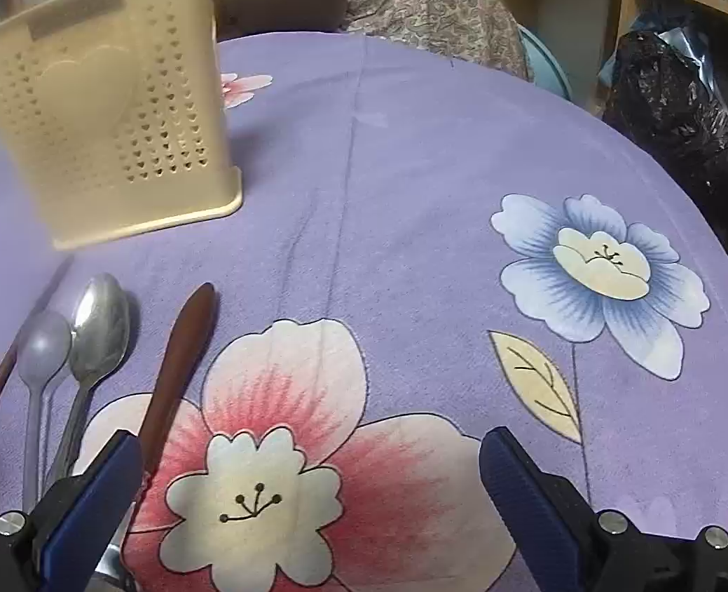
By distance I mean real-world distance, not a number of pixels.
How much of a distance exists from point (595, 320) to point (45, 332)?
0.876 feet

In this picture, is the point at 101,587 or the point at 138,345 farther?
the point at 138,345

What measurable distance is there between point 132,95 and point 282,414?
0.175m

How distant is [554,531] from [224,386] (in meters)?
0.134

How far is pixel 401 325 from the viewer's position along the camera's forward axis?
0.189 meters

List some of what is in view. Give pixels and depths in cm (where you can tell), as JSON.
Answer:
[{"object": "wooden-handled ladle", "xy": [180, 363], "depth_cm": 16.3}, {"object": "cream perforated utensil holder", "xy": [106, 139], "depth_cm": 19.4}, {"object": "clear plastic spoon", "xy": [43, 349]}, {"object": "metal spoon", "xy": [103, 321], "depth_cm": 16.6}]

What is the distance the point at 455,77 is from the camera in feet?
1.440

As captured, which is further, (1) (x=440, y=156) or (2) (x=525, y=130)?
(2) (x=525, y=130)

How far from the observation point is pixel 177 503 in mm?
128

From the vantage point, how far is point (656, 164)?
31.6cm

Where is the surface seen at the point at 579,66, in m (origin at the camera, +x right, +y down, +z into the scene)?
(0.613, -0.625, 0.961)

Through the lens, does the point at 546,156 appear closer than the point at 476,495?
No

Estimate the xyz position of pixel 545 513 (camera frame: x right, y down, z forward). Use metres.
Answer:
(0.039, 0.044, 0.076)

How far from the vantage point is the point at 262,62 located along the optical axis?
1.615 ft

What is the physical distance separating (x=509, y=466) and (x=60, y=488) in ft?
0.342

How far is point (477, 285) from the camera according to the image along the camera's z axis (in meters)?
0.208

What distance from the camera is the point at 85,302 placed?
0.169m

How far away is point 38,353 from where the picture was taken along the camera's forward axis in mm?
160
